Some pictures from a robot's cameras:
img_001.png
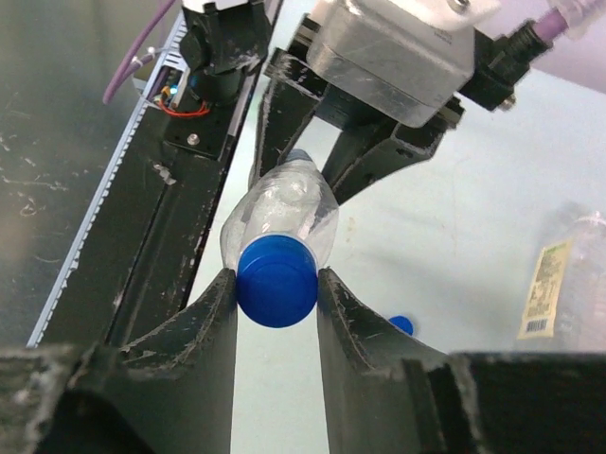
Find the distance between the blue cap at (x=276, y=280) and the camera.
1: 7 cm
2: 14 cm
2
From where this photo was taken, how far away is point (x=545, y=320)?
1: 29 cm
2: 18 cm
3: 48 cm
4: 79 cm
3
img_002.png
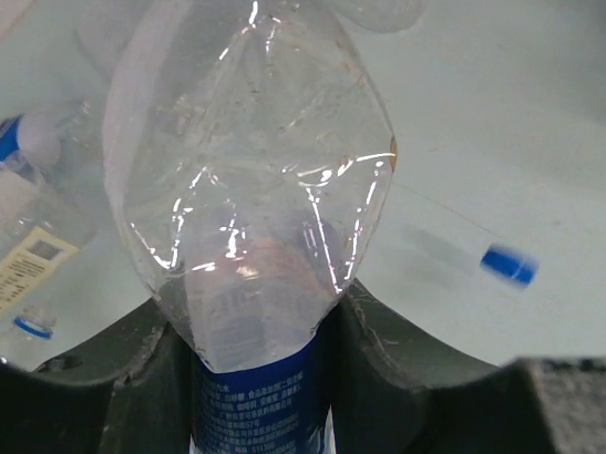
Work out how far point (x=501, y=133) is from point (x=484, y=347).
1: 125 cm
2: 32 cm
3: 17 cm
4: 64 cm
3
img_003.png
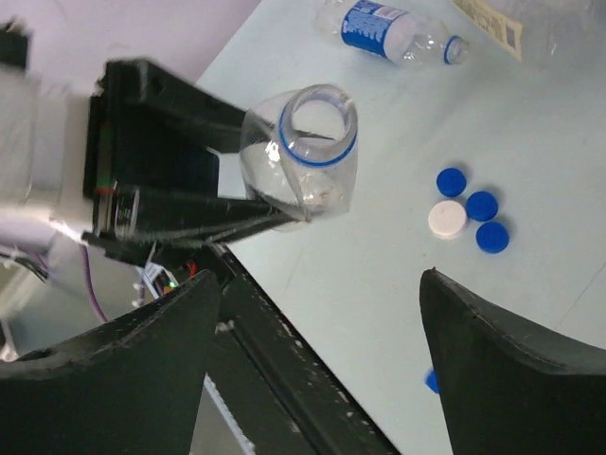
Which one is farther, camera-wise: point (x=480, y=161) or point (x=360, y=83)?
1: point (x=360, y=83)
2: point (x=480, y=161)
1
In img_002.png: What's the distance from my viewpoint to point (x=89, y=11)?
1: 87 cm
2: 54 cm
2
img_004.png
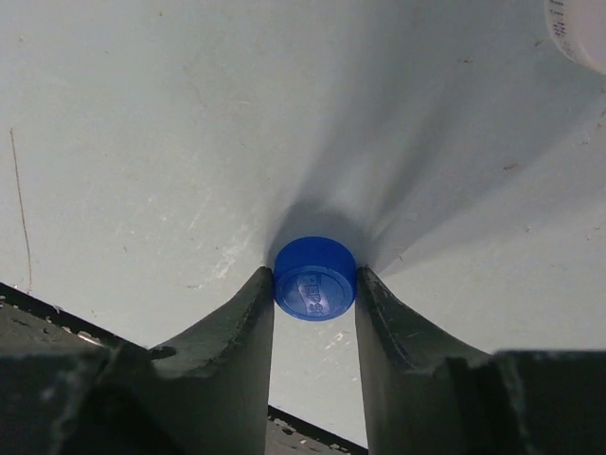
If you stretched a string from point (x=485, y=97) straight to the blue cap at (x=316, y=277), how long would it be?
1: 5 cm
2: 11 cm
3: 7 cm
3
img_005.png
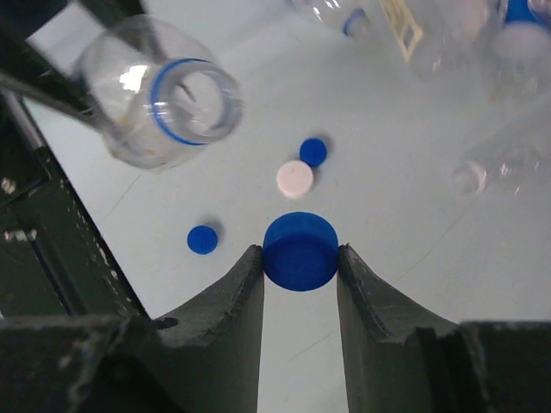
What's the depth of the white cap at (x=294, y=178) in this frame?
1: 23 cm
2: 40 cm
2
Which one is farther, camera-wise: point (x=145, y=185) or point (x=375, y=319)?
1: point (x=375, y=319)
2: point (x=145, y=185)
2
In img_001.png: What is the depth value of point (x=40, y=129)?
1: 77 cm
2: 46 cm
2
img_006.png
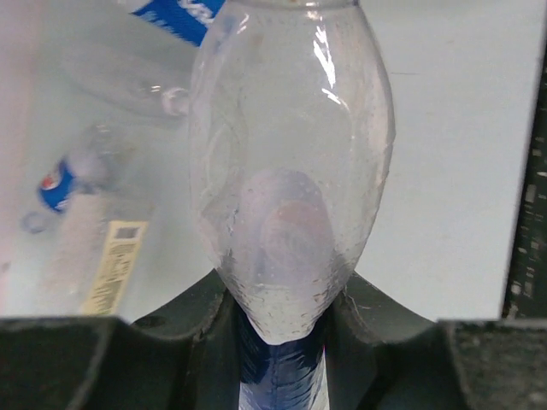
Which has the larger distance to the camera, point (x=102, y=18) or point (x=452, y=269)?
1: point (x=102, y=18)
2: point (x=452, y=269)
1
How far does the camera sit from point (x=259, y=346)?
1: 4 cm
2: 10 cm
2
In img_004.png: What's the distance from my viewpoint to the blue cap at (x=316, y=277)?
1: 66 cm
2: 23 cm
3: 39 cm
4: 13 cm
4
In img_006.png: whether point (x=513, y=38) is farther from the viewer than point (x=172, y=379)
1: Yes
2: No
1
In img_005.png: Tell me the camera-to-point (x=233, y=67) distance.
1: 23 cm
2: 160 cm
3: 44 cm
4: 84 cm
3
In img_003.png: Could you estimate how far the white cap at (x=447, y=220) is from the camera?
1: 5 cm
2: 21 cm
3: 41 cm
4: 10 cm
3
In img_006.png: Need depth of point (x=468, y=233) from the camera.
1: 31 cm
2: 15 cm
1
